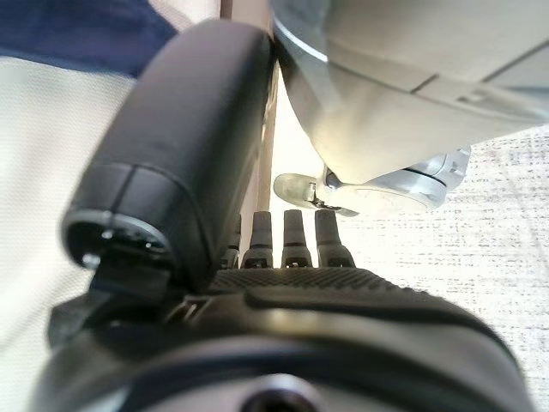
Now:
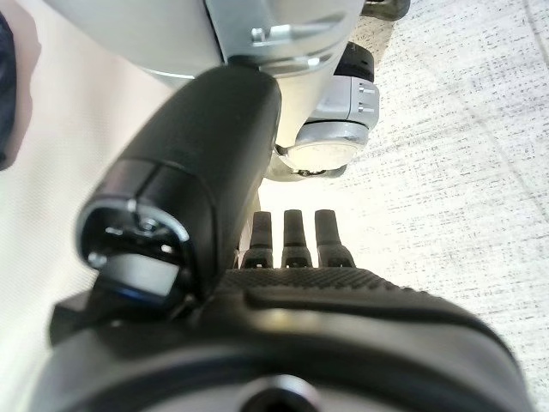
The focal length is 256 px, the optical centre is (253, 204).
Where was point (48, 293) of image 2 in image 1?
[20, 284]
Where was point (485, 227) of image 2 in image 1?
[492, 304]
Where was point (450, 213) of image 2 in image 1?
[460, 282]
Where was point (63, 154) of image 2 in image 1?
[76, 133]
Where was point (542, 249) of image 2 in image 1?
[543, 340]
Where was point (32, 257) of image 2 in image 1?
[12, 241]
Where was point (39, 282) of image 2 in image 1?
[13, 270]
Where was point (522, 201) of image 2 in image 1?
[534, 287]
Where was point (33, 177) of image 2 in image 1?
[36, 151]
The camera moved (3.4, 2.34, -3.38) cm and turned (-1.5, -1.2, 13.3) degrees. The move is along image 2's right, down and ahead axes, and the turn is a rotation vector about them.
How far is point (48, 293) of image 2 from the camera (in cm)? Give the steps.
Same point in image 1: (20, 284)
Lens distortion: small
Corrected for the turn = (20, 284) rotated by (1.5, 1.2, -13.3) degrees = (55, 325)
Disparity in y = 325 - 293 = 32 px
Pixels from centre = 325 - 204 = 121 px
Depth = (focal length × move down - pixels from centre × move ahead) / disparity = (256 × 2.34 - 121 × (-3.38)) / 32 = (599.04 - (-408.98)) / 32 = 1008.02 / 32 = 31.5 cm
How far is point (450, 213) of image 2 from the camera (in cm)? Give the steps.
Same point in image 1: (460, 282)
Lens distortion: small
Corrected for the turn = (460, 282) rotated by (1.5, 1.2, -13.3) degrees = (480, 225)
Disparity in x = 480 - 450 = 30 px
Pixels from centre = 480 - 253 = 227 px
Depth = (focal length × move right - pixels from centre × move ahead) / disparity = (256 × 3.4 - 227 × (-3.38)) / 30 = (870.4 - (-767.26)) / 30 = 1637.66 / 30 = 54.6 cm
